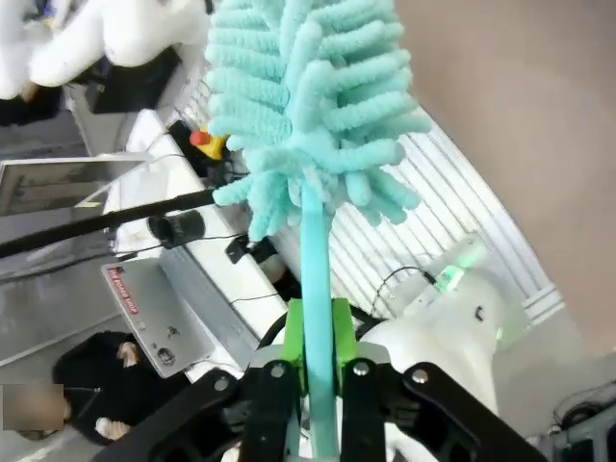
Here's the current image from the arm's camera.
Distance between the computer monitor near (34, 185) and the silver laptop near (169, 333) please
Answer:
The computer monitor near (34, 185) and the silver laptop near (169, 333) sit about 0.516 meters from each other.
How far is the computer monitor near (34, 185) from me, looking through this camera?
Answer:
The estimated depth of the computer monitor near (34, 185) from the camera is 0.607 meters.
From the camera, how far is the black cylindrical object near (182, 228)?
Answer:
The black cylindrical object near (182, 228) lies at roughly 0.818 meters from the camera.
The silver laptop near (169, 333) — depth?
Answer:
The silver laptop near (169, 333) lies at roughly 0.864 meters from the camera.
